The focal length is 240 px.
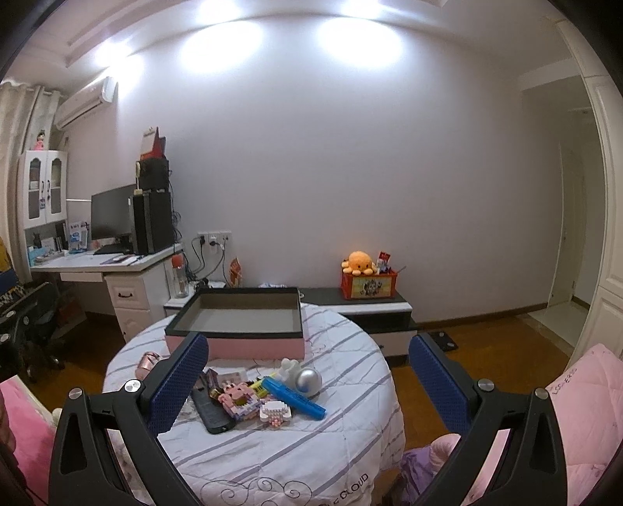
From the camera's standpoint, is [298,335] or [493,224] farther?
[493,224]

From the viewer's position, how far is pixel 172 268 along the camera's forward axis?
1.311 meters

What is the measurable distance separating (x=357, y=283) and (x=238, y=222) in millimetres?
855

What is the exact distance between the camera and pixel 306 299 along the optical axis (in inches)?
56.75

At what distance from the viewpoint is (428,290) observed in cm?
168.6

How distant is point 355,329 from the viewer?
540mm

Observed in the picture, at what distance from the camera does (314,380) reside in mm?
335

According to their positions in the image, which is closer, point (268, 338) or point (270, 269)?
point (268, 338)

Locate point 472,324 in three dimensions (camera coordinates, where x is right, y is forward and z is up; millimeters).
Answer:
(1509, 1760, -516)

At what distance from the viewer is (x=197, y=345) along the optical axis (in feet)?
0.319

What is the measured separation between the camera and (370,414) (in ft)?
0.966

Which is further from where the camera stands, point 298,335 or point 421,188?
point 421,188

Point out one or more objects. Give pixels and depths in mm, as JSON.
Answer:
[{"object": "low cabinet", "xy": [374, 308], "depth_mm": 1325}, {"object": "silver ball", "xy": [310, 380], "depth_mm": 333}, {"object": "orange plush", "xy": [360, 263], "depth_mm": 1394}, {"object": "box", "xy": [238, 346], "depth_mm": 422}, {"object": "blue highlighter", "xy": [294, 397], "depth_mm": 306}, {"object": "table", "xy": [312, 448], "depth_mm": 240}]

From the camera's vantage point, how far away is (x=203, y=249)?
1541 mm

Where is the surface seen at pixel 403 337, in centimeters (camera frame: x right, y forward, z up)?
(58.4, 132.5, -42.3)

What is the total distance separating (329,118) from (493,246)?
5.497 ft

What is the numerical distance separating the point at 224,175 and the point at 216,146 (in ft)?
0.702

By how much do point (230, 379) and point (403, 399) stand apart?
113.5cm
